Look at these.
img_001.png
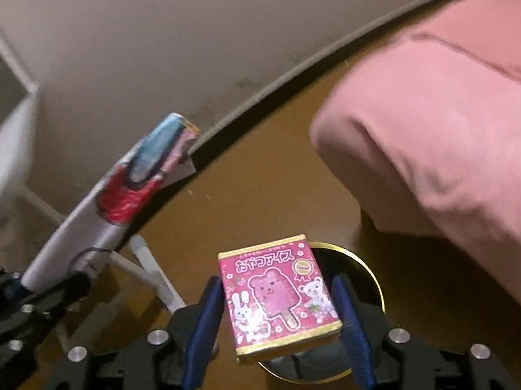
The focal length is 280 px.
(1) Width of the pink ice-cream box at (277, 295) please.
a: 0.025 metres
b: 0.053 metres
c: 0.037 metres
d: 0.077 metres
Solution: c
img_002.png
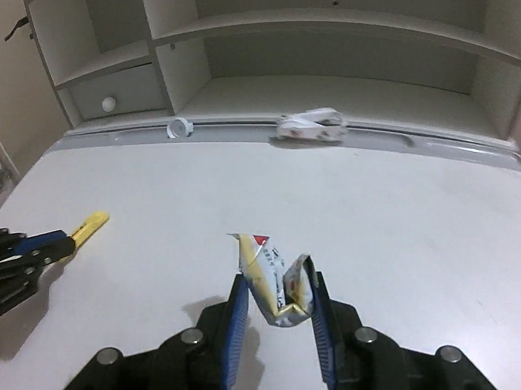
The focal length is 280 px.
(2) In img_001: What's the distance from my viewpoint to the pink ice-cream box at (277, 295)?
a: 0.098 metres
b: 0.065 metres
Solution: a
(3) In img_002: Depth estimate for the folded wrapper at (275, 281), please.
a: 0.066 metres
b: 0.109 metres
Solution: b
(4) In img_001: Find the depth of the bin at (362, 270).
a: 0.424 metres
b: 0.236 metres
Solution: a
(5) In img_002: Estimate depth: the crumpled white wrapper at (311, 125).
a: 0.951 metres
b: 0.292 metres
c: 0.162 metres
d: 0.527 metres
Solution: b
